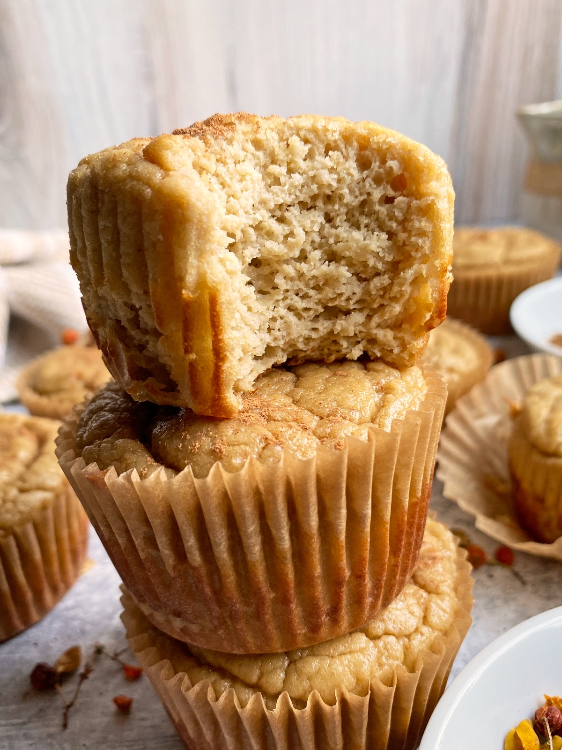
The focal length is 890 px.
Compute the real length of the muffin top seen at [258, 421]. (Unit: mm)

~65 mm

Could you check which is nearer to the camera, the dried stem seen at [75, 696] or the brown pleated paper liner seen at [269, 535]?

the brown pleated paper liner

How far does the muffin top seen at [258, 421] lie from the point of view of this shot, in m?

~0.160 m

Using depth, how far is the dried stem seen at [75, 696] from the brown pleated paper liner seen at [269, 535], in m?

~0.079 m

